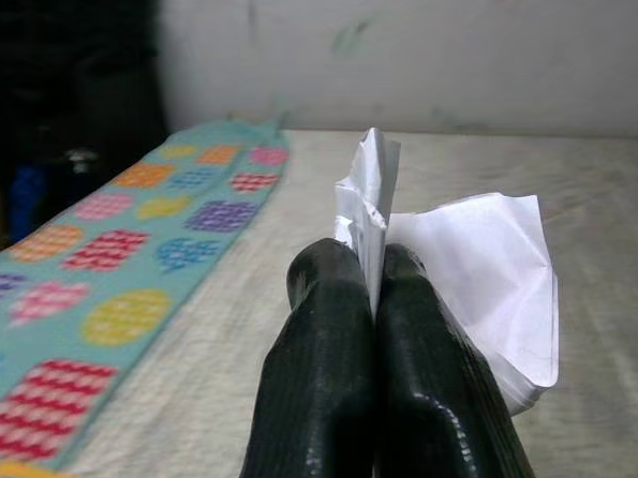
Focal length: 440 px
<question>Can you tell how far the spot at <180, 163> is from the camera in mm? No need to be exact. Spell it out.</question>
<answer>One thousand two hundred eighty-four millimetres</answer>
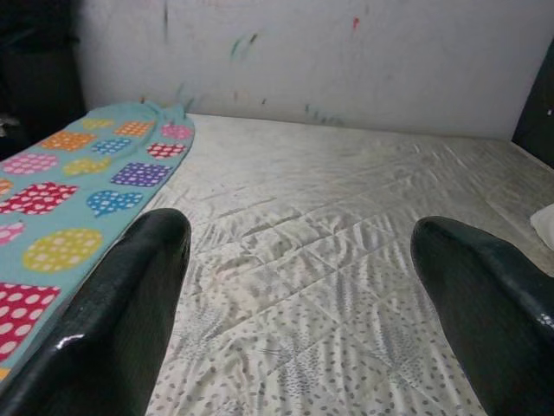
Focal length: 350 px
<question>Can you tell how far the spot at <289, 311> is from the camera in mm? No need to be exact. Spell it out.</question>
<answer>Five hundred ninety-one millimetres</answer>
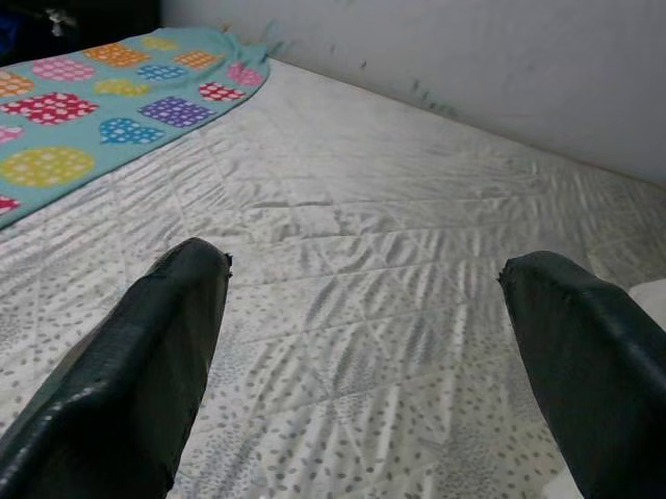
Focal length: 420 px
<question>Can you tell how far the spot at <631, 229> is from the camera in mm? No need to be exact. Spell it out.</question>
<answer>One thousand forty-six millimetres</answer>
